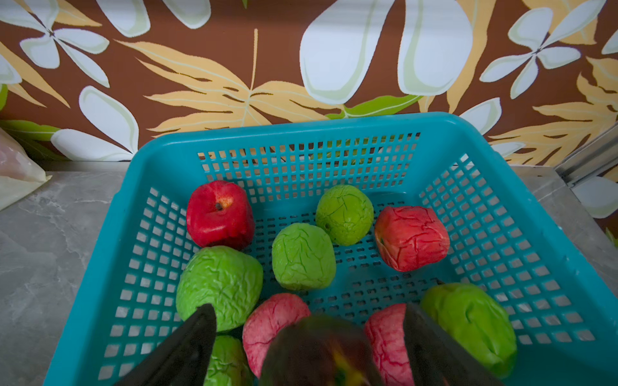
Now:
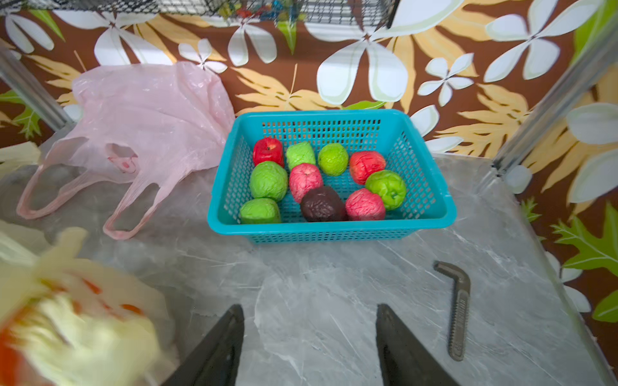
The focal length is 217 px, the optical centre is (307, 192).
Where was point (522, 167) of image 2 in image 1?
[604, 180]
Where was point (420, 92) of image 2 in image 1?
[485, 76]
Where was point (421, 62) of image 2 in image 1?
[503, 19]
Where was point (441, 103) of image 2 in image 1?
[513, 94]
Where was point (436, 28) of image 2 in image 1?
out of view
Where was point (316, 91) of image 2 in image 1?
[299, 82]
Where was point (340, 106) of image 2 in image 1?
[342, 107]
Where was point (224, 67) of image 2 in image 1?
[102, 40]
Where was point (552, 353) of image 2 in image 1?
out of view
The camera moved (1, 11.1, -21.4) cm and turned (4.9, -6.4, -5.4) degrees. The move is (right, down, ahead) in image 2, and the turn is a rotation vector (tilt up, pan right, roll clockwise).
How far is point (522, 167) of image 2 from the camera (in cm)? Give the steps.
Same point in image 1: (604, 180)
Lens distortion: small
With the camera's turn undone = (604, 180) rotated by (-4.9, 6.4, 5.4) degrees = (687, 233)
Shift in x = 687 − 522 = 165 px
Pixels from centre = 687 − 307 = 380 px
Depth = (focal length × move right − pixels from centre × move ahead) / shift = (217 × 1 − 380 × (-21.4)) / 165 = (217 − (-8132)) / 165 = 8349 / 165 = 50.6 cm
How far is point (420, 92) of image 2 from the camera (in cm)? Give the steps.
Same point in image 1: (485, 76)
Lens distortion: small, but non-square pixels can throw off triangulation
Depth by eye ≈ 45.3 cm
